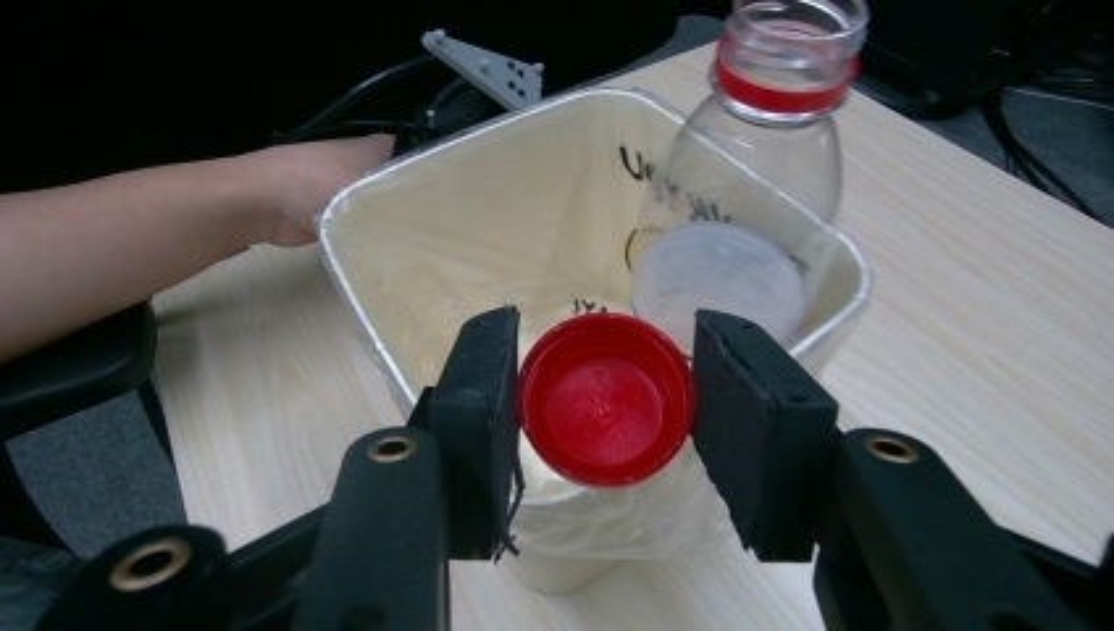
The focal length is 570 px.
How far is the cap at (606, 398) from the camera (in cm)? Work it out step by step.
Real span ≈ 2.9 cm
Opposite edges: (606, 311), (606, 487)
Apparent span = 487 - 311 = 176 px
Depth = focal length · real span / apparent span = 570 · 2.9 / 176 = 9.4 cm
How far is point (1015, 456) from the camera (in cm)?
29.9
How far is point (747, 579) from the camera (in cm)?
26.6
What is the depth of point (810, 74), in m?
0.123
